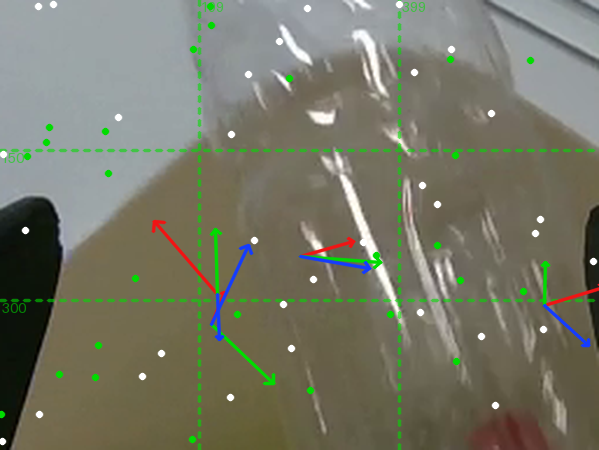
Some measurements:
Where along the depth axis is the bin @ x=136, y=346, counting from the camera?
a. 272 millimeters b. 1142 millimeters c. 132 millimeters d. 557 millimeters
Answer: a
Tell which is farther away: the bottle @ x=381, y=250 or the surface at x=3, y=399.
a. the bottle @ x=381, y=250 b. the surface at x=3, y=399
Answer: a
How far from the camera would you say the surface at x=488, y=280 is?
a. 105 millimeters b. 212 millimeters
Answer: b
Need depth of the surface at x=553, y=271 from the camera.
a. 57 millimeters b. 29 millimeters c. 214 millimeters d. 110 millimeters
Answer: c
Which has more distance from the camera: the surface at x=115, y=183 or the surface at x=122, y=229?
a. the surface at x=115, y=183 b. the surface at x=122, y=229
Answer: a
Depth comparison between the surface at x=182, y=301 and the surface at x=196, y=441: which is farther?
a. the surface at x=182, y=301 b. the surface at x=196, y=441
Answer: b
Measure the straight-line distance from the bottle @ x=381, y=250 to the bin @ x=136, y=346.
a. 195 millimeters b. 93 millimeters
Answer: b
